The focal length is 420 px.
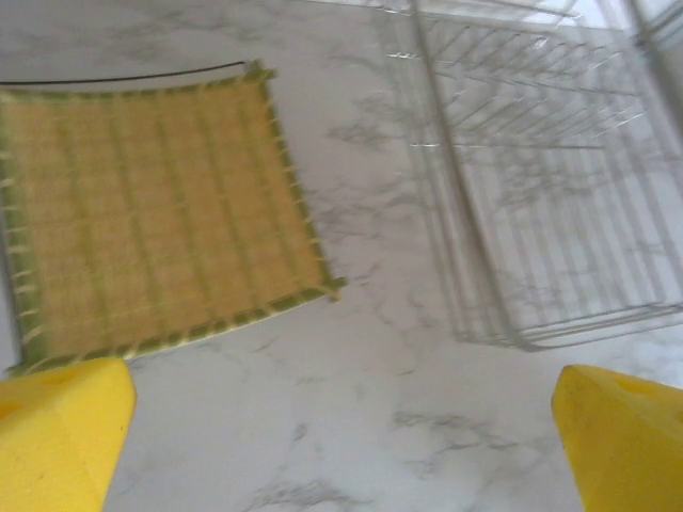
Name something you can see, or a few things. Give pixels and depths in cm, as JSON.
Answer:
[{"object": "flat woven plate", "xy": [149, 256], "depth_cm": 30.8}]

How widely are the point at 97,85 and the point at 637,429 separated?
0.418 meters

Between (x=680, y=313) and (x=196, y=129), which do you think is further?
(x=680, y=313)

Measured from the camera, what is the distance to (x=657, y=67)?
25.92 inches

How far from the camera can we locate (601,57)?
0.615 meters

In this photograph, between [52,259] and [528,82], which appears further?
[528,82]

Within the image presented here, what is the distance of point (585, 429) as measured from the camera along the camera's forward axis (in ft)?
0.277

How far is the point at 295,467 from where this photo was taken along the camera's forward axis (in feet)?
1.031

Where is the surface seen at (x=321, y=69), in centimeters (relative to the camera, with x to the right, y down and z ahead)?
(-1.9, -19.3, 43.6)

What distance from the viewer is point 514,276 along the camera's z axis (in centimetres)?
43.7

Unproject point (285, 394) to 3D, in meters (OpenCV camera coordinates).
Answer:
(-0.043, 0.110, 0.328)

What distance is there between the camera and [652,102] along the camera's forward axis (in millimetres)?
623

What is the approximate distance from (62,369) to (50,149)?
0.945 feet

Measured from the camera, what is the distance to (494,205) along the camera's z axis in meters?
0.458

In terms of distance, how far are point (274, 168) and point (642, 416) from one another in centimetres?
32.5

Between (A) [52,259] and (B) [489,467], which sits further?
(B) [489,467]

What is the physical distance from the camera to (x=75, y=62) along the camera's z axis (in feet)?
1.155

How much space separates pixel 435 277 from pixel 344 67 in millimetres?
244
